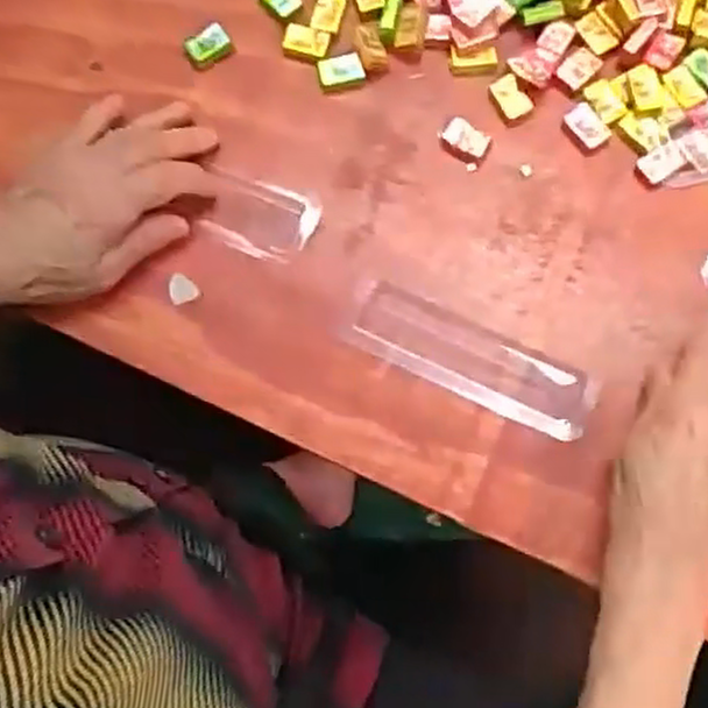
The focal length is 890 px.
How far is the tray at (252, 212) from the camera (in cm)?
49.2
